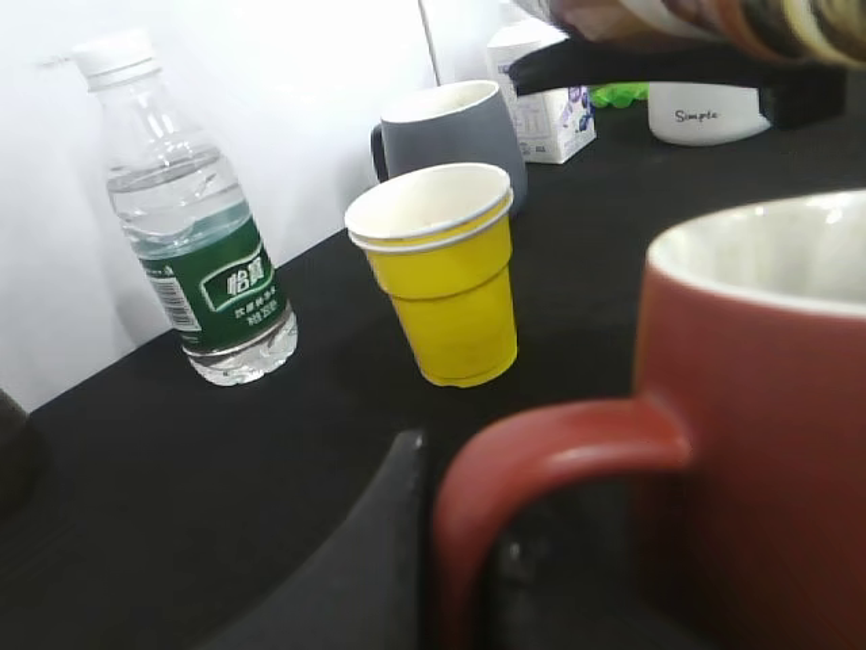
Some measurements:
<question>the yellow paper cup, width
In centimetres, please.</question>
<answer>5.8</answer>
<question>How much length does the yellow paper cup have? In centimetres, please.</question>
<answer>10.0</answer>
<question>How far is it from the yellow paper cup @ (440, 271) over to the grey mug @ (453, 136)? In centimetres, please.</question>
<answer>16.9</answer>
